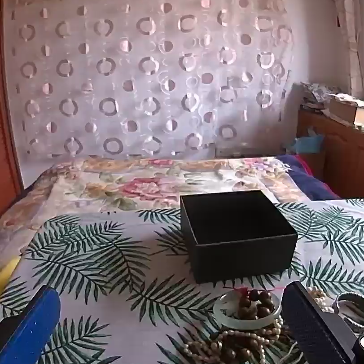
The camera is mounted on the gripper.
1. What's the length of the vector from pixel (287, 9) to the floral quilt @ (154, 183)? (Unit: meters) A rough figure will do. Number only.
1.9
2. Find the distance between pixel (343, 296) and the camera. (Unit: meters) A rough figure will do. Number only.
0.3
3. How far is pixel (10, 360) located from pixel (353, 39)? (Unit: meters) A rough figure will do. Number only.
2.5
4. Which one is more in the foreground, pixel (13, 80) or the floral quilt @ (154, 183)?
floral quilt @ (154, 183)
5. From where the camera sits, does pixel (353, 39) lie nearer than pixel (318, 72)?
Yes
